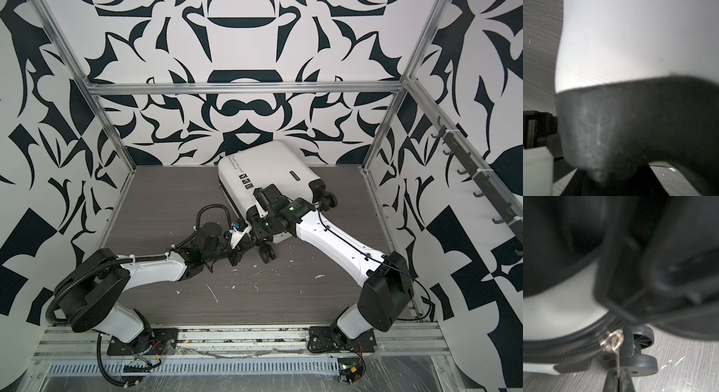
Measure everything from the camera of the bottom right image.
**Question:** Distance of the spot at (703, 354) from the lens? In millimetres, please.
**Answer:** 230

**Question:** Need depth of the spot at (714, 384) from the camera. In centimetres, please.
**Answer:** 20.8

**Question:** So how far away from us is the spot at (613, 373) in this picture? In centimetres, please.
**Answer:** 8.6

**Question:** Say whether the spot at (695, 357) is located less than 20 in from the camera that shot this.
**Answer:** Yes

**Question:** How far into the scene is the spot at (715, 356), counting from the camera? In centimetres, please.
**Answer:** 23.3

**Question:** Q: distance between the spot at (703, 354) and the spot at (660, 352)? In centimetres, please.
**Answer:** 6.9

